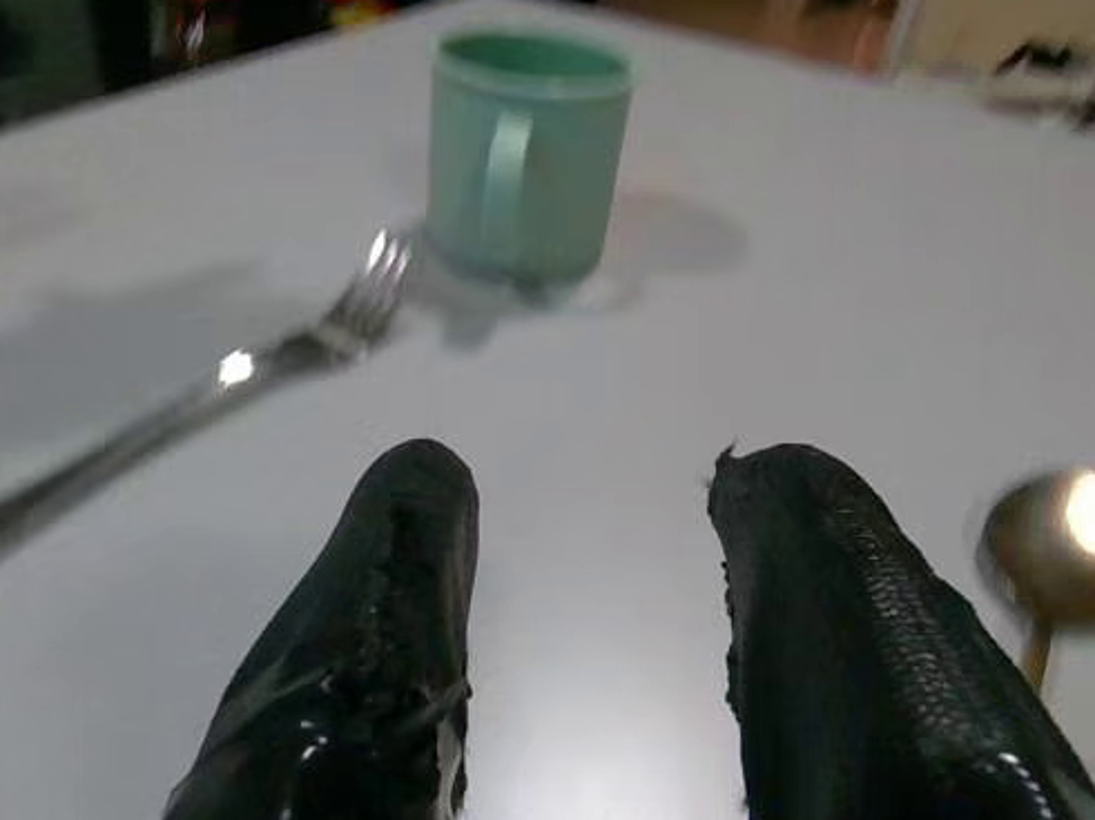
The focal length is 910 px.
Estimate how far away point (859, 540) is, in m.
0.072
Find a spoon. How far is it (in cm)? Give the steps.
Location: (1062, 540)
Edges: (1032, 476), (1093, 632)
Size in the image = √((1093 − 1032)² + (632 − 476)²) = 168 px
True size ≈ 5.1 cm
Distance = focal length × true size ÷ size in the image = 910 × 5.1 ÷ 168 = 27.6 cm
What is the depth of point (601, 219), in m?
0.389
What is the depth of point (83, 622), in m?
0.230
